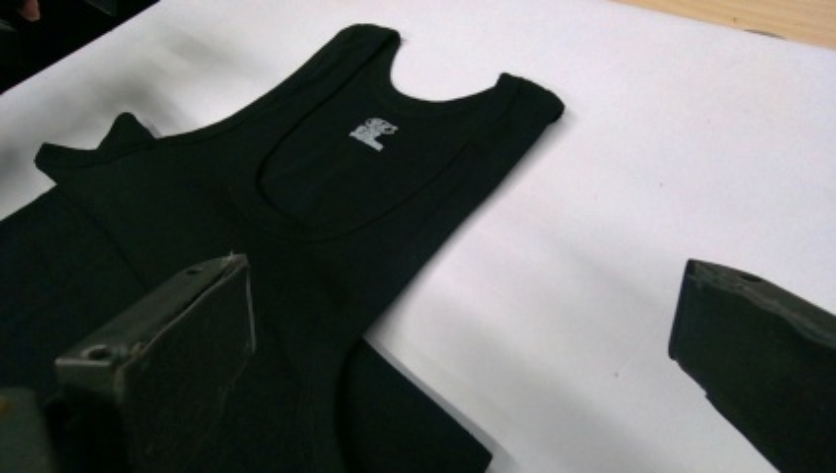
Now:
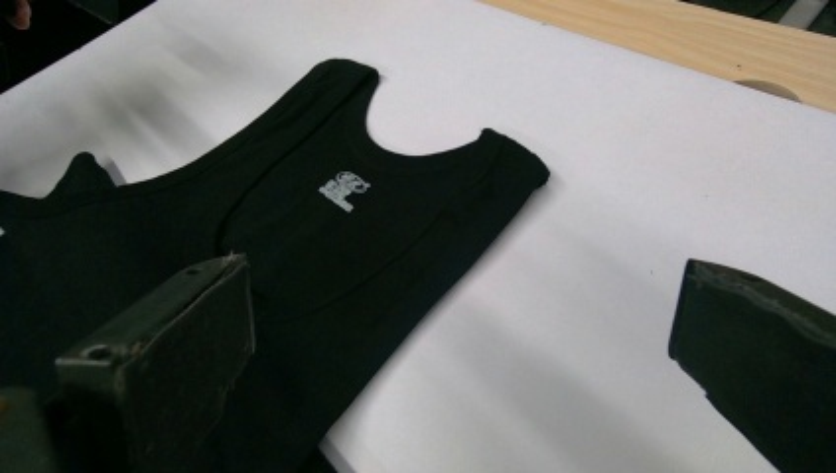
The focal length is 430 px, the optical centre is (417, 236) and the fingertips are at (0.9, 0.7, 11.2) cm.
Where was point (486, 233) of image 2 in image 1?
[508, 159]
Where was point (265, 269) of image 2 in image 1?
[303, 200]
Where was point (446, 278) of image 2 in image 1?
[473, 198]
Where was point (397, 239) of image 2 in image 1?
[426, 170]
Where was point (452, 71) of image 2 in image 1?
[470, 31]
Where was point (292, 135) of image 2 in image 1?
[322, 89]
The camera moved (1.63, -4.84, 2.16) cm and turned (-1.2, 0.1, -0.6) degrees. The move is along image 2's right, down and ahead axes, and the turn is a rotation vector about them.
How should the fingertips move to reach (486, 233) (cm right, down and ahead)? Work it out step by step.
Match in image 1: (508, 159)
Lens distortion: small
Corrected for the turn = (508, 159) rotated by (1.2, -0.1, 0.6) degrees = (508, 151)
Disparity in y = 151 − 233 = -82 px
Pixels from centre = 151 − 236 = -85 px
Depth = (focal length × move down − pixels from centre × move ahead) / disparity = (430 × (-4.84) − (-85) × 2.16) / (-82) = (-2081.2 − (-183.6)) / (-82) = -1897.6 / (-82) = 23.1 cm
Right of the camera = (x − centre x) × depth / focal length = (486 − 417) × 23.1 / 430 = 3.7 cm
Down from the camera = (y − centre y) × depth / focal length = (233 − 236) × 23.1 / 430 = -0.2 cm
From the fingertips = (right, down, depth) − fingertips = (3.7, -0.2, 23.1) − (0.9, 0.7, 11.2) = (2.8, -0.9, 11.9) cm
Between the fingers? no
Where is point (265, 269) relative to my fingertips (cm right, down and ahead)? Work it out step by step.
Match in image 1: (303, 200)
Lens distortion: small
Corrected for the turn = (303, 200) rotated by (1.2, -0.1, 0.6) degrees = (302, 190)
Disparity in y = 190 − 269 = -79 px
Pixels from centre = 190 − 236 = -46 px
Depth = (focal length × move down − pixels from centre × move ahead) / disparity = (430 × (-4.84) − (-46) × 2.16) / (-79) = (-2081.2 − (-99.36)) / (-79) = -1981.84 / (-79) = 25.1 cm
Right of the camera = (x − centre x) × depth / focal length = (265 − 417) × 25.1 / 430 = -8.9 cm
Down from the camera = (y − centre y) × depth / focal length = (269 − 236) × 25.1 / 430 = 1.9 cm
From the fingertips = (right, down, depth) − fingertips = (-8.9, 1.9, 25.1) − (0.9, 0.7, 11.2) = (-9.8, 1.2, 13.9) cm
Between the fingers? no
